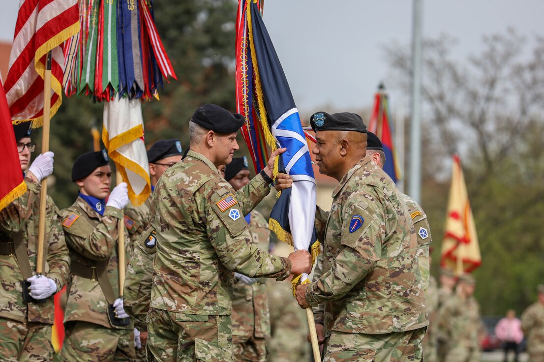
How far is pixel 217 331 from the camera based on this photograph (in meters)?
10.1

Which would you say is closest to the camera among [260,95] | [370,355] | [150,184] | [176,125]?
[370,355]

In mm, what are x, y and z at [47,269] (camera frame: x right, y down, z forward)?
(-2118, 835, 13445)

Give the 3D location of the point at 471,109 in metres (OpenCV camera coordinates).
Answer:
(9.96, -3.57, 71.00)

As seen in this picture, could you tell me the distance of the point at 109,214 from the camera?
13617mm

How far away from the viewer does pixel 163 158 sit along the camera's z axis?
1591 centimetres

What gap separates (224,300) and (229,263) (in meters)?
0.37

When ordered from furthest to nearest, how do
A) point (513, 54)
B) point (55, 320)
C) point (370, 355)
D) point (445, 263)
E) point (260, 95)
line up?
point (513, 54), point (445, 263), point (55, 320), point (260, 95), point (370, 355)

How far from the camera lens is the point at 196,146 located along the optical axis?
10742 mm

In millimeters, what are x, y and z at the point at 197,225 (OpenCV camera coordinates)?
(-533, 317, 10242)

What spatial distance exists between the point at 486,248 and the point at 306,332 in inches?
1377

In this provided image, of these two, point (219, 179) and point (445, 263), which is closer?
point (219, 179)

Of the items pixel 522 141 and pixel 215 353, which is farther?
pixel 522 141

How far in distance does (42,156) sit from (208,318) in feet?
11.0

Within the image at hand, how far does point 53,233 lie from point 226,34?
39.9 meters

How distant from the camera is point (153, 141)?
153ft

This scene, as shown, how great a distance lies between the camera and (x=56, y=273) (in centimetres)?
1292

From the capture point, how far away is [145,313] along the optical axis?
11680mm

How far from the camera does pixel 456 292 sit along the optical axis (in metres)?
34.6

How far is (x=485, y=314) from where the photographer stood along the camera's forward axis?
7144 cm

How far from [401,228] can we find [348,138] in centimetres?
87

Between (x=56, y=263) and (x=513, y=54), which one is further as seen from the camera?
(x=513, y=54)

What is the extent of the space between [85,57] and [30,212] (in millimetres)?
2789
